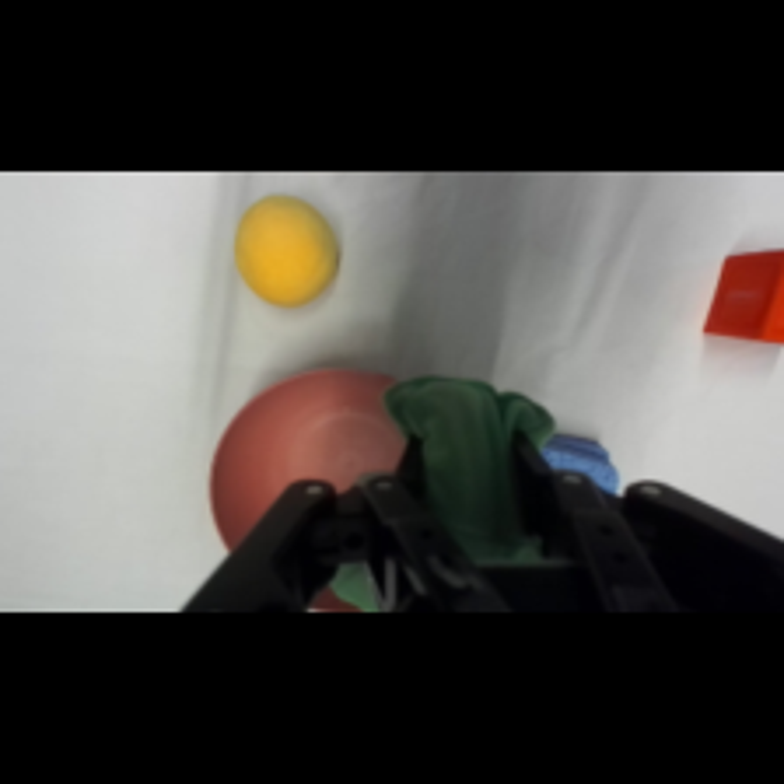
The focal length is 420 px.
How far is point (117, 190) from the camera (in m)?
0.294
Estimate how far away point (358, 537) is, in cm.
11.0
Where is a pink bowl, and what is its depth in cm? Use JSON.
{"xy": [299, 460], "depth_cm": 33.2}
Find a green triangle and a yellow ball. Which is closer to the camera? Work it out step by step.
Green triangle: at (463, 460), depth ≈ 14.5 cm
Yellow ball: at (285, 250), depth ≈ 24.5 cm
Depths: 14.5 < 24.5
Closer: green triangle
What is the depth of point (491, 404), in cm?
15.7
